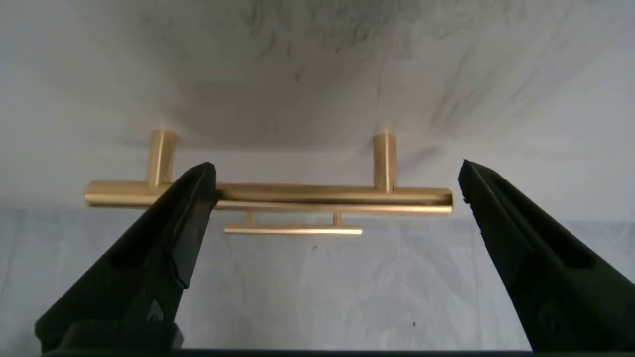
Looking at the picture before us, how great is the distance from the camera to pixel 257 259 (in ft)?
1.809

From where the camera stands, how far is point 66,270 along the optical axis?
0.548 m

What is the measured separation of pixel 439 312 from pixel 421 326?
38 millimetres

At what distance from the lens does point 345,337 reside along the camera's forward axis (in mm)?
528

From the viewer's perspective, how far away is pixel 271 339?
0.526 meters

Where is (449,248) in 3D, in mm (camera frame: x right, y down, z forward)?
(230, 122, 559)

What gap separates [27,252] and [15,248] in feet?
0.076

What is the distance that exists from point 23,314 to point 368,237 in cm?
59.1

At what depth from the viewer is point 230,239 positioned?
557mm

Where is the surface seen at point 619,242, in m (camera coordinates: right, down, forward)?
(0.541, 0.116, 0.574)

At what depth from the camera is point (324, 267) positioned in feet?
1.805

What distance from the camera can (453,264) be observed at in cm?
55.4

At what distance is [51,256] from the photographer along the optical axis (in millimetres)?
553

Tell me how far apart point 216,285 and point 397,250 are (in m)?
0.311

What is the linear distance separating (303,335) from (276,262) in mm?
126

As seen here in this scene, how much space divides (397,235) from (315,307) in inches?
7.31

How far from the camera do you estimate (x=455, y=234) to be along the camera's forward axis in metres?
0.564

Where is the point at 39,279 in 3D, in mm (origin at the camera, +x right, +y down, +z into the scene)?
(-472, 173, 546)
